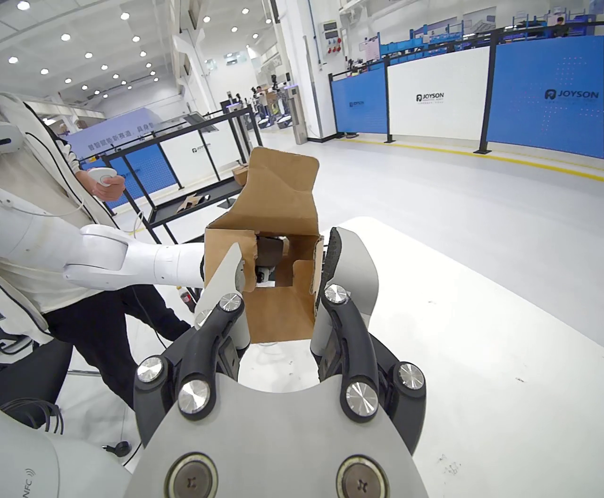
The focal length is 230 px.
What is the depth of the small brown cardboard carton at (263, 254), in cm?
15.9
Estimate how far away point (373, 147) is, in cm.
342.2
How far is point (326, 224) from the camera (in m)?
2.056
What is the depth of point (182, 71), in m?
4.740
